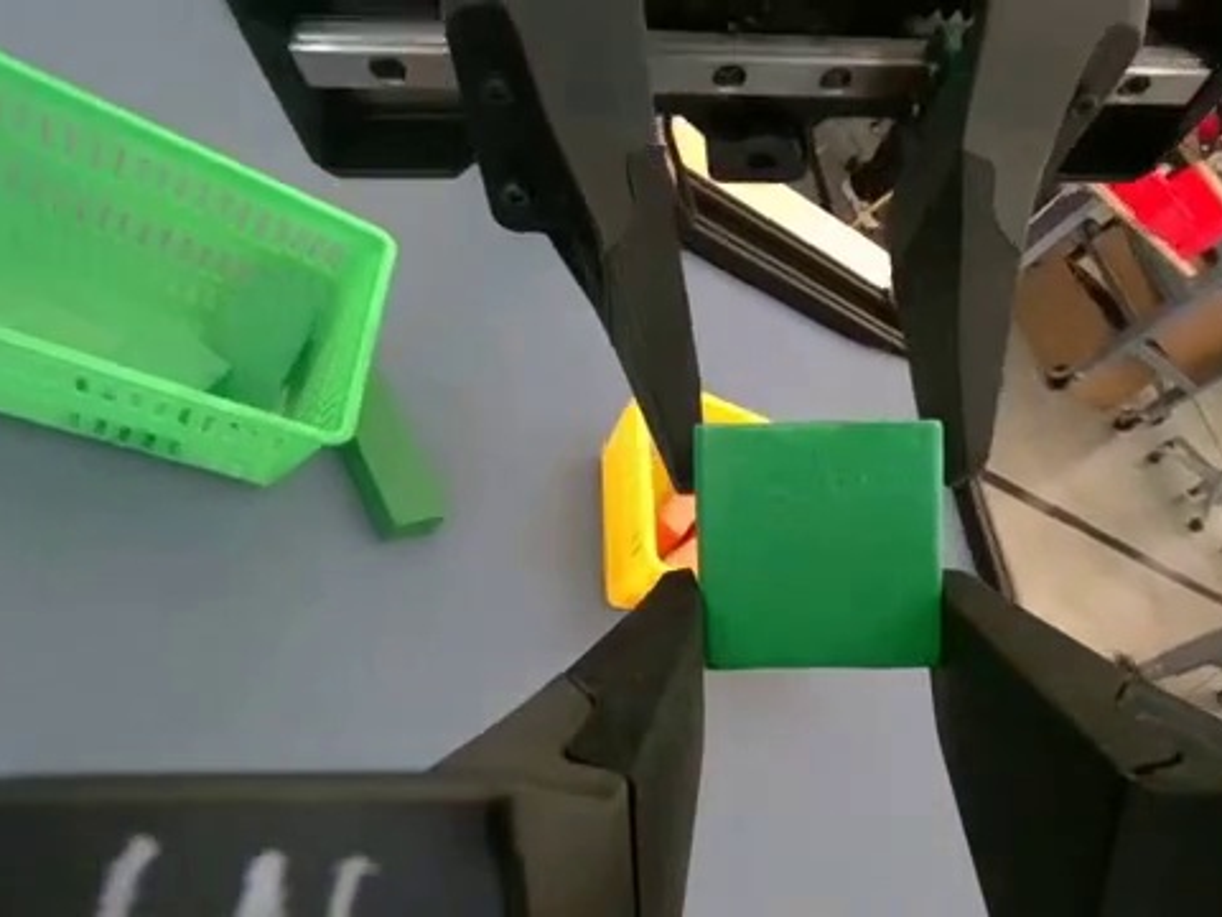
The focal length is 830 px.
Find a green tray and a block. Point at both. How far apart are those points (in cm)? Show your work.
Green tray: at (131, 268), depth ≈ 30.2 cm
Block: at (821, 492), depth ≈ 9.5 cm
Offset across the image ≈ 24.3 cm
Depth offset = 30.2 − 9.5 = 20.7 cm
Distance = √(offset across the image² + depth offset²) = √(24.3² + 20.7²) = 31.9 cm
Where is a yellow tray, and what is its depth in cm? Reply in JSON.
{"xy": [635, 472], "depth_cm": 37.2}
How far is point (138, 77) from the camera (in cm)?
36.8
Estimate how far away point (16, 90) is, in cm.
26.9
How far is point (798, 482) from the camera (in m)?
0.095
